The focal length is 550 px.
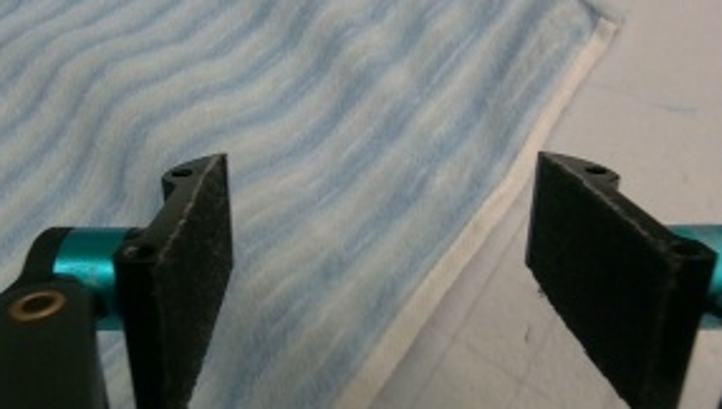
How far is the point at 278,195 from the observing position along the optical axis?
0.568 ft

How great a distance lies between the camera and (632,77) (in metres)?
0.199

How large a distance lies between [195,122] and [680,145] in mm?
162

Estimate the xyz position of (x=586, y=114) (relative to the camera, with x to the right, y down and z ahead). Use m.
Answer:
(0.076, -0.031, 0.190)

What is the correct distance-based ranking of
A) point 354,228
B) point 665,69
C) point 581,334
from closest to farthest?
point 581,334 < point 354,228 < point 665,69

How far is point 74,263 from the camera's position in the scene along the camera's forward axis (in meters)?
0.074

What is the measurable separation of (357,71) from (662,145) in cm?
10.5

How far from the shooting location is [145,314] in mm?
68

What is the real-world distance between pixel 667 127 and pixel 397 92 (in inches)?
3.56

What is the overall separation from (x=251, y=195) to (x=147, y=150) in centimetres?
4.2

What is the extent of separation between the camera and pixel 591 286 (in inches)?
3.43

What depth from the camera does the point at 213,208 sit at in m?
0.095

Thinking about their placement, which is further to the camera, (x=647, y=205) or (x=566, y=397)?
(x=647, y=205)

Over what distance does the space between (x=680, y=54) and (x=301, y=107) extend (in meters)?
0.140

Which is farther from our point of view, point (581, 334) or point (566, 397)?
point (566, 397)

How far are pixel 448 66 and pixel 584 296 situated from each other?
0.130 metres

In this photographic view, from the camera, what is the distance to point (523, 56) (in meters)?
0.204

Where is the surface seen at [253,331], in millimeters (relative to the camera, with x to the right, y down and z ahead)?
(-30, 35, 151)

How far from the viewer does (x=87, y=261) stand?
0.074m

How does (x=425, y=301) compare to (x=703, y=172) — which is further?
(x=703, y=172)

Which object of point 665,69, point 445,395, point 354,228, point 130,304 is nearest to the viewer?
point 130,304

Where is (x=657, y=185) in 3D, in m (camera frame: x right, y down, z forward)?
(0.092, -0.006, 0.176)

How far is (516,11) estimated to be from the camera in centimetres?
21.6
